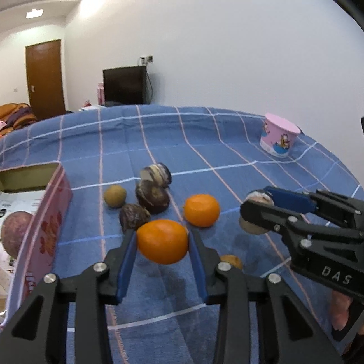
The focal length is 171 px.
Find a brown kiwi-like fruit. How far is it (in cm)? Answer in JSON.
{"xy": [115, 196], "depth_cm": 19.2}
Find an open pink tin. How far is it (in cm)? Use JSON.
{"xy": [52, 213], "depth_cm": 15.3}
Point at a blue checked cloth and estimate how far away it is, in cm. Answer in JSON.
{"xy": [223, 145], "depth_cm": 35.7}
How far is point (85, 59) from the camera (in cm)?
207.7
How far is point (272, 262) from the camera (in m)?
0.144
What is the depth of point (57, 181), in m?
0.171
